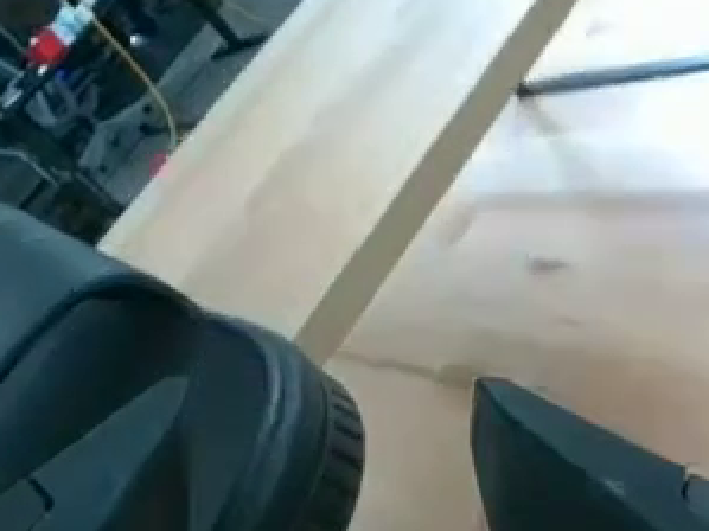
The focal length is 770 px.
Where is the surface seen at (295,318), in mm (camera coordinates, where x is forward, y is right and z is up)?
(192, -15, -13)

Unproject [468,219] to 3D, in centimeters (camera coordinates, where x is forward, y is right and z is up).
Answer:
(45.8, 6.4, 2.7)

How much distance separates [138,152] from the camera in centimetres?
460.6

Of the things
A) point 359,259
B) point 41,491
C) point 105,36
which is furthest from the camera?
point 105,36

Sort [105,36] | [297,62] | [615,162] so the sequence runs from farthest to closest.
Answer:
1. [105,36]
2. [615,162]
3. [297,62]

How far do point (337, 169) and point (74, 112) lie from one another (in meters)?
4.697

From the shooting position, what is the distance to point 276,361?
0.416ft

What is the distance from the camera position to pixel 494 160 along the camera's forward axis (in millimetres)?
486

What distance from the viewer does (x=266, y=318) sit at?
0.662ft

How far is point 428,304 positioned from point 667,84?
17.3 centimetres

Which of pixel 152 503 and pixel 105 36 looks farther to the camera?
pixel 105 36

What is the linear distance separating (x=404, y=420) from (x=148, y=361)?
0.809ft

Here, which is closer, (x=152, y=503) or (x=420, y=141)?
(x=152, y=503)

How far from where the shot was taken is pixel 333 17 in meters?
0.348

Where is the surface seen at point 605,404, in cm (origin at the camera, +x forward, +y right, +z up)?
(31.0, 9.7, -5.4)

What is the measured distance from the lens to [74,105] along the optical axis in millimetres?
4520

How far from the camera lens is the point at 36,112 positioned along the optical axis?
13.747ft

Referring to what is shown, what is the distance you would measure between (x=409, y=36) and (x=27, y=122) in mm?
4400

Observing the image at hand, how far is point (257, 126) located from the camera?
31.4cm

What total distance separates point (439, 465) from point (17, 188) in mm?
418

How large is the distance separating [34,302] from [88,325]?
1.3 centimetres

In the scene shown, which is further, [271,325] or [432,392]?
[432,392]

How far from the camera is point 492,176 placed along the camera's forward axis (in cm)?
47.5
